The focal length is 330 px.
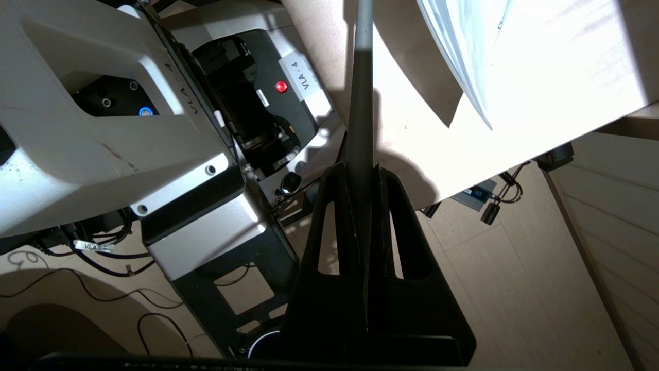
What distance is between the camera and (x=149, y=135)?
247 mm

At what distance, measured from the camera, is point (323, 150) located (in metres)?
0.771

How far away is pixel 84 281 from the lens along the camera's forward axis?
1.237m

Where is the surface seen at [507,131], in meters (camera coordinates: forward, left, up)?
(0.258, -0.137, 0.042)

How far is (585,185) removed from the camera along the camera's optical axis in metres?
0.833

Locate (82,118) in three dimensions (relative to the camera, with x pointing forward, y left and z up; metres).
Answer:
(0.189, 0.143, 0.038)

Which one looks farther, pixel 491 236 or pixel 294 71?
pixel 491 236

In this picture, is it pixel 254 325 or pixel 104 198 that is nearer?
pixel 104 198

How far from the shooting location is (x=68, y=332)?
122.2 centimetres

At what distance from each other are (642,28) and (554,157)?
107mm

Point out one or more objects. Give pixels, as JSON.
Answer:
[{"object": "toothbrush", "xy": [360, 103]}]

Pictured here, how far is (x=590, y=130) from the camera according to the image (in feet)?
0.835

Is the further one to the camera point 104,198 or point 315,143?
point 315,143

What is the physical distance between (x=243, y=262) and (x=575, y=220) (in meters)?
1.021

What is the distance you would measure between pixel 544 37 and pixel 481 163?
0.327 feet

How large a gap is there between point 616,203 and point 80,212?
0.971 meters

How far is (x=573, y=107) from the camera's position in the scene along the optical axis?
25.2 centimetres

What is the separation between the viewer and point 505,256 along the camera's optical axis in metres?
1.079
